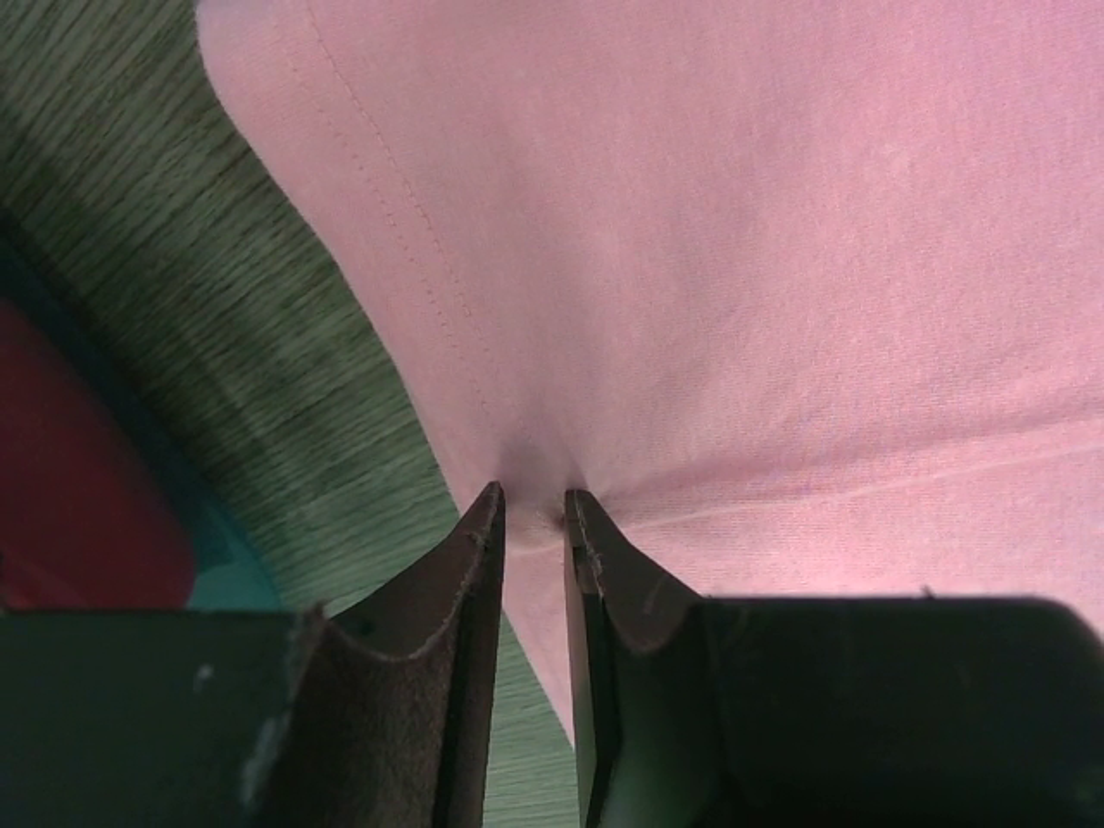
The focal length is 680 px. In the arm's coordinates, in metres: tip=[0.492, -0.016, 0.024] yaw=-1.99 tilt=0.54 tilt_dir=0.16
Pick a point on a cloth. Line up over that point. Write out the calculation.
Cloth: at (737, 268)
Going straight down, the gripper lands at: (548, 484)
Gap right in the image ~ 0.036 m
Gap up in the image ~ 0.053 m
Image right, in the arm's axes = (cos(yaw), sin(yaw)) = (cos(-1.99), sin(-1.99)) = (-0.407, -0.913)
Image up, in the arm's axes = (-sin(yaw), cos(yaw)) = (0.913, -0.407)
Move = gap right * image right + gap up * image up = 0.036 * (-0.407, -0.913) + 0.053 * (0.913, -0.407) = (0.034, -0.054) m
Goal = tip + move = (0.492, -0.016) + (0.034, -0.054) = (0.526, -0.070) m
Length of the move = sqrt(0.034**2 + (-0.054)**2) = 0.064 m
Lined up before the move (within 0.02 m)? 0.064 >= 0.02, so no
